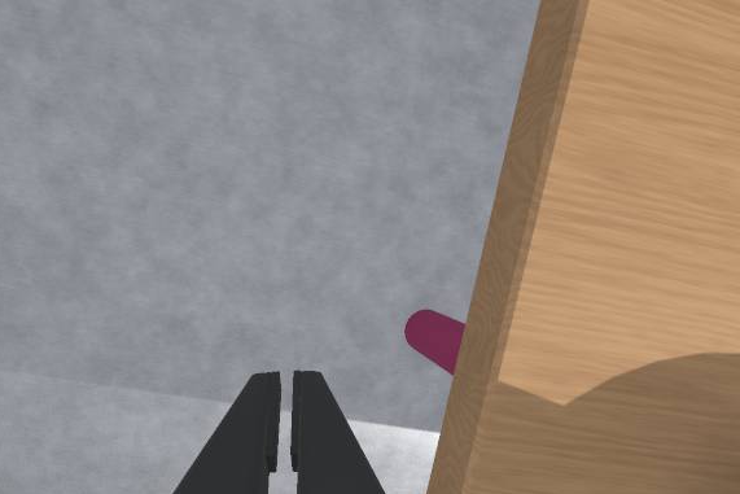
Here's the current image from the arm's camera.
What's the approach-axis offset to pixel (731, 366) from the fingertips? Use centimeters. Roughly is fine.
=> About 4 cm.
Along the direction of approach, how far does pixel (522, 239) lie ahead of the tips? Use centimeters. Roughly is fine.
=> About 5 cm.
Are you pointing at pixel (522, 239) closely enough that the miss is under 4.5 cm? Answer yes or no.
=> No.
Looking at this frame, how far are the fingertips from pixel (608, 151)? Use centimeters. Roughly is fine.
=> About 12 cm.
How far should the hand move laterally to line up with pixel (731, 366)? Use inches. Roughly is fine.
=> 6 in right.
